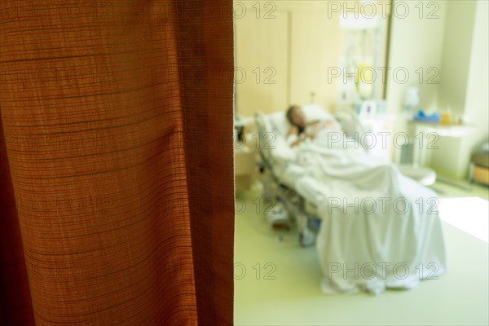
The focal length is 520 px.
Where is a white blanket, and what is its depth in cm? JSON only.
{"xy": [368, 219], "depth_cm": 440.5}
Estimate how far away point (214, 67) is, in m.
2.484
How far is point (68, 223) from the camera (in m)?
2.429
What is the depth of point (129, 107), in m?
2.423
